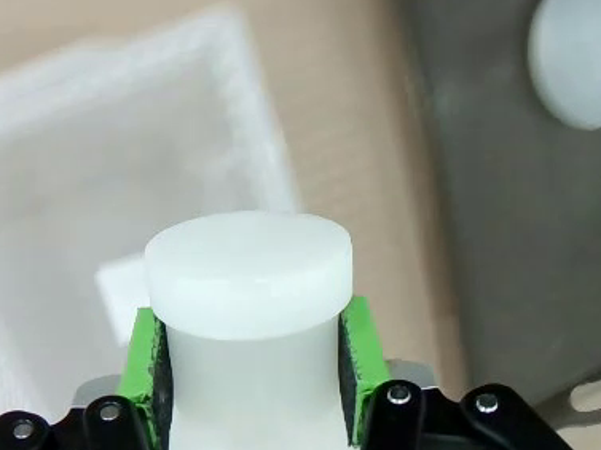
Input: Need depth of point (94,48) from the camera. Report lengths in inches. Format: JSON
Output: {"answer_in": 12.2}
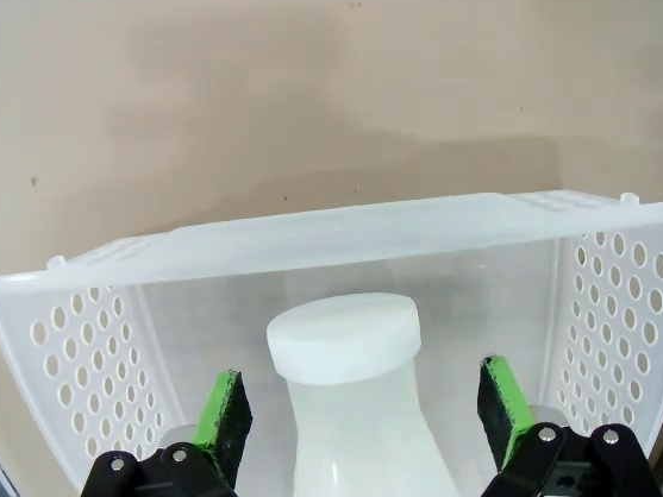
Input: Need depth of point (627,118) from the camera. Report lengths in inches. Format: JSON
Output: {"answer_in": 5.9}
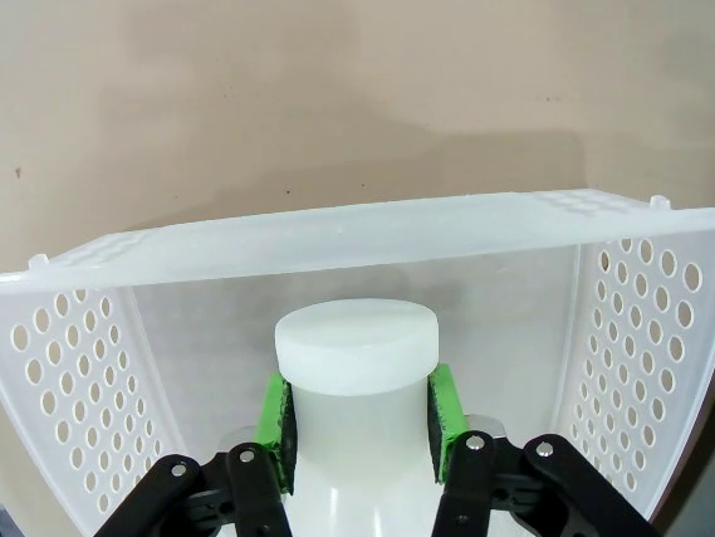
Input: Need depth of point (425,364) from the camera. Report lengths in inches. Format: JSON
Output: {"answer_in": 5.4}
